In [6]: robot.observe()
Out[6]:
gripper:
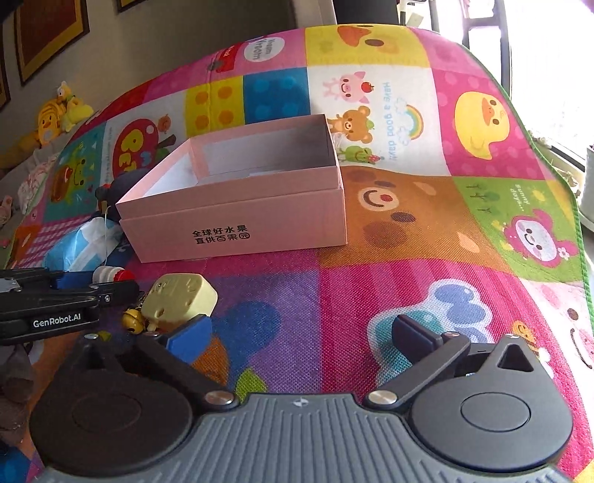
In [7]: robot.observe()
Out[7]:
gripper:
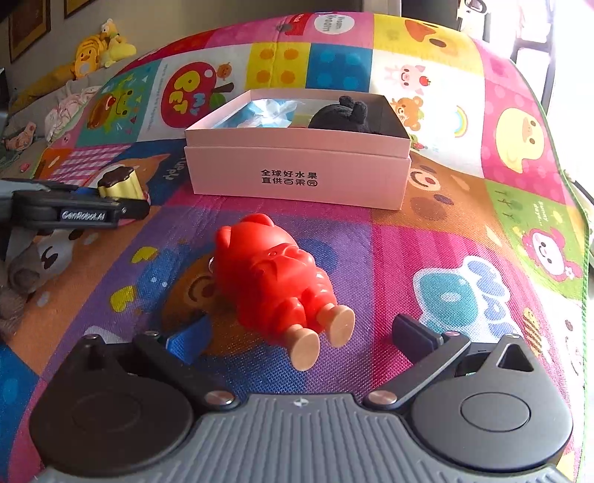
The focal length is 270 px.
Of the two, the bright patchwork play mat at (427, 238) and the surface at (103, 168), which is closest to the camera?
The bright patchwork play mat at (427, 238).
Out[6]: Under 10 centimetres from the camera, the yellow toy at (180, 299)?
No.
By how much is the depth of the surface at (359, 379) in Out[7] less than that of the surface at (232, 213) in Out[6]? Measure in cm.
7.6 centimetres.
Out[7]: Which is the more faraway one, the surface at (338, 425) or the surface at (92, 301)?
The surface at (92, 301).
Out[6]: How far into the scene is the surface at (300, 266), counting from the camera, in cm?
20.9 centimetres.
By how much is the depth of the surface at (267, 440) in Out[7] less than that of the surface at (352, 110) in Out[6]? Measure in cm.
32.1 centimetres.
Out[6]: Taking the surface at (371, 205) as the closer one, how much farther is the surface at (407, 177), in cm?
7.9 centimetres.
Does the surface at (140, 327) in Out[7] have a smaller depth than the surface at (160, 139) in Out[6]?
Yes.
